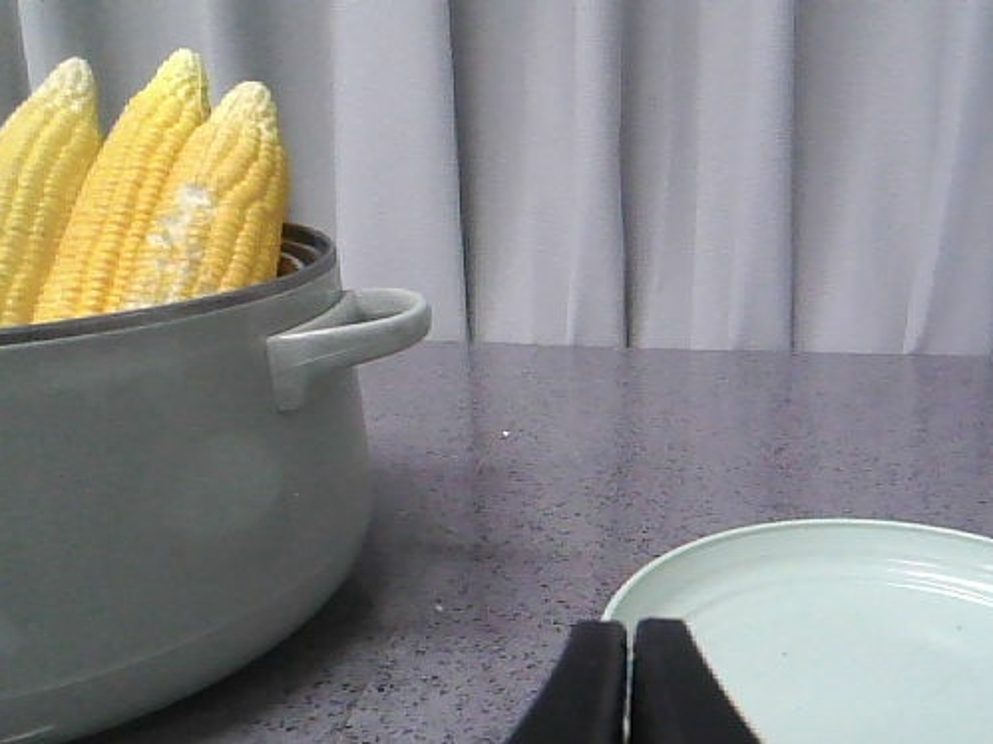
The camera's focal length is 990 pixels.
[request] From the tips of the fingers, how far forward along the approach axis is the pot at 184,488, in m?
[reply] That'd be 0.163 m.
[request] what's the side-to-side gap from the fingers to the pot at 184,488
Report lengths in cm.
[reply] 12.6 cm left.
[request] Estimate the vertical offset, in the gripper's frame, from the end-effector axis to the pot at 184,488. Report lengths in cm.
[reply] Shift 4.2 cm down.
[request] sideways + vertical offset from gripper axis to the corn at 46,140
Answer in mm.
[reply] Go 232 mm left and 42 mm up.
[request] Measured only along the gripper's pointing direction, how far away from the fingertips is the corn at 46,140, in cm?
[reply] I'd say 32.4 cm.
